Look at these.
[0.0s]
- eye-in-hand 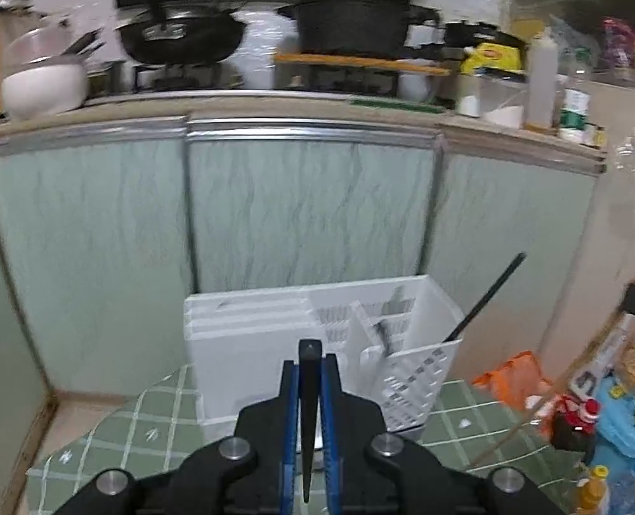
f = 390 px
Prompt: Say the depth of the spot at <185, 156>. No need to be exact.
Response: Somewhere near 63 centimeters.

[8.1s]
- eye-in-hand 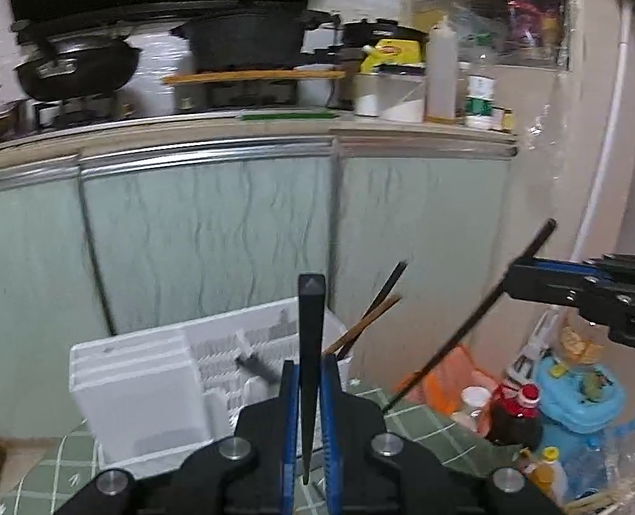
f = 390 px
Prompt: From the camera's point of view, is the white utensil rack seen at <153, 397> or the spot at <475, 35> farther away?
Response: Farther: the spot at <475, 35>

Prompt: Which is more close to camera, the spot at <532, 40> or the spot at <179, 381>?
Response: The spot at <179, 381>.

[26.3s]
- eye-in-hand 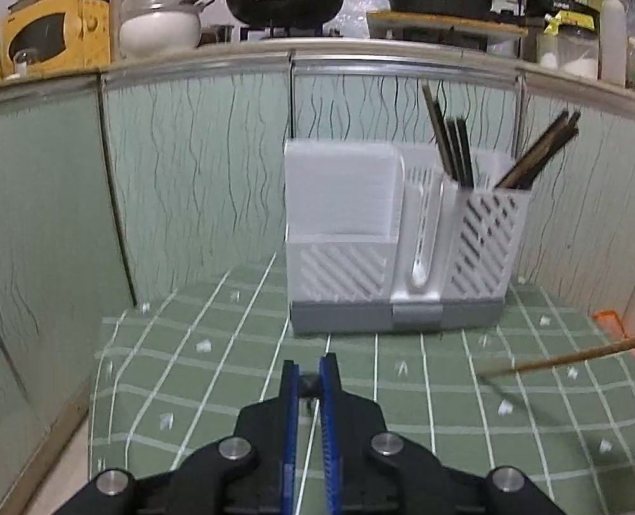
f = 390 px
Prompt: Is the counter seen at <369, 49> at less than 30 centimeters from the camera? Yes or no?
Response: no

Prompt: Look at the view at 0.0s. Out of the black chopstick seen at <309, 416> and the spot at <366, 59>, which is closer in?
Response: Pretty sure it's the black chopstick seen at <309, 416>.

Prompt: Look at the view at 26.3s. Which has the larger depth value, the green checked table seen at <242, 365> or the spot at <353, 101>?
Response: The spot at <353, 101>, it's more distant.

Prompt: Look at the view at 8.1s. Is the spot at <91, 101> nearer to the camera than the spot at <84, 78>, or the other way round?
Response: The spot at <84, 78>, I think.

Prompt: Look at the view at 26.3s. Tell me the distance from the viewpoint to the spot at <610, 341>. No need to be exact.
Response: Its depth is about 37 centimeters.

